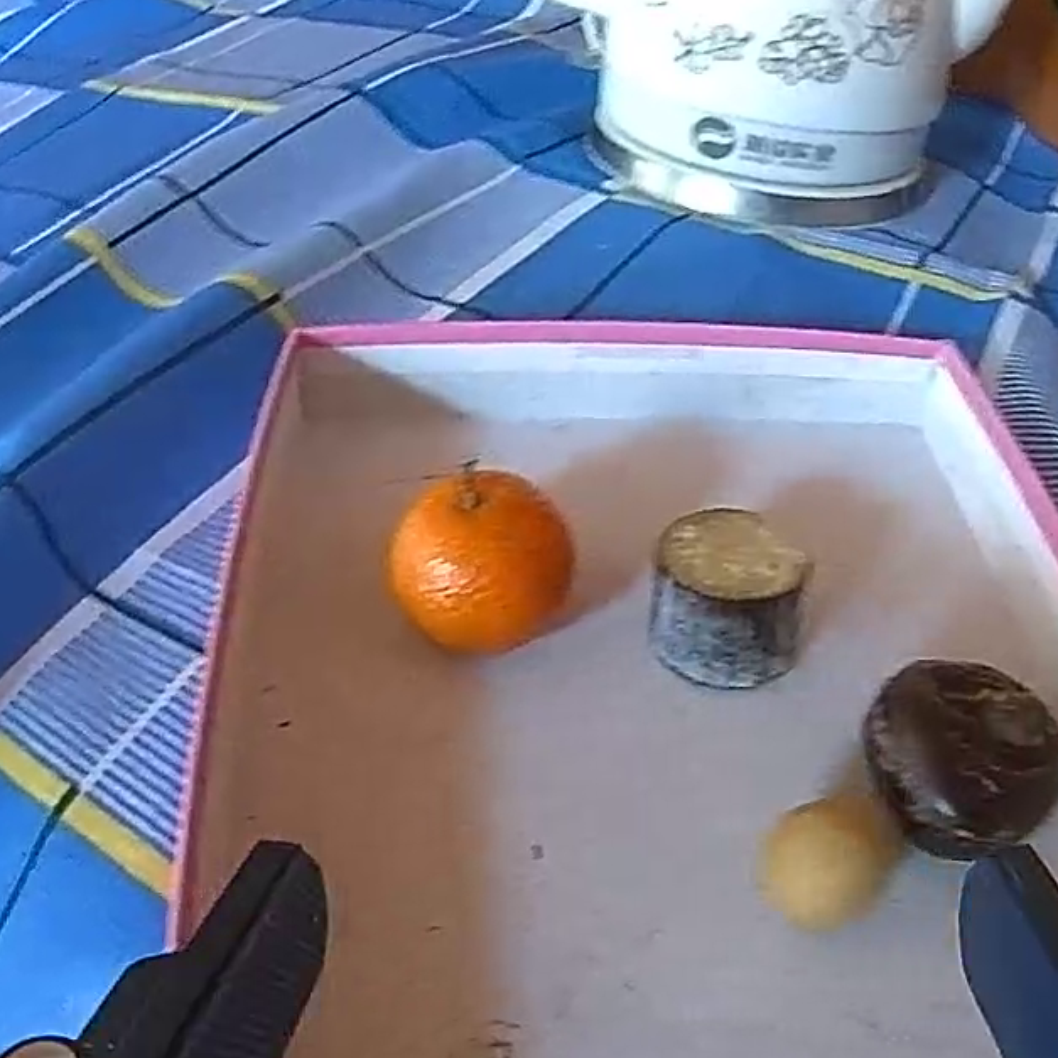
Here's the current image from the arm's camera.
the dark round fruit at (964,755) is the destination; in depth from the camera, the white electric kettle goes closer
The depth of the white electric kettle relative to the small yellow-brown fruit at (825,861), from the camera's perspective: farther.
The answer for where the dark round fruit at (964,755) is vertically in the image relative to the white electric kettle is down.
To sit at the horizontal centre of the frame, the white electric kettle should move left.
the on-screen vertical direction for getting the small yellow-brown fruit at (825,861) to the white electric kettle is up
